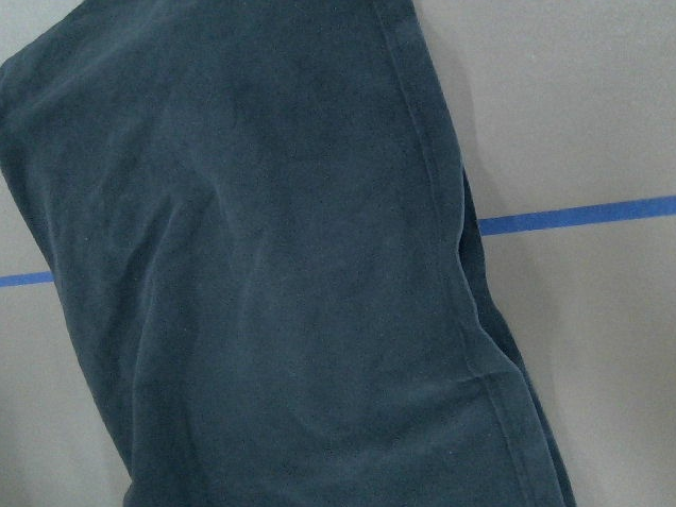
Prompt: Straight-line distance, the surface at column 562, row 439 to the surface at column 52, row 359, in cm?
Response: 42.2cm

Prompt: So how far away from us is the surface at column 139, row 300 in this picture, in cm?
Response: 39.3cm

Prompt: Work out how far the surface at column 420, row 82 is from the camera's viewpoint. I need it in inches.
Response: 11.1in

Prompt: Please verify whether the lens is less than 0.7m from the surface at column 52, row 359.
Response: Yes

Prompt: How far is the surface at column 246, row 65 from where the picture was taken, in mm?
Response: 325mm

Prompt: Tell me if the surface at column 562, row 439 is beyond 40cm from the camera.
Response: No

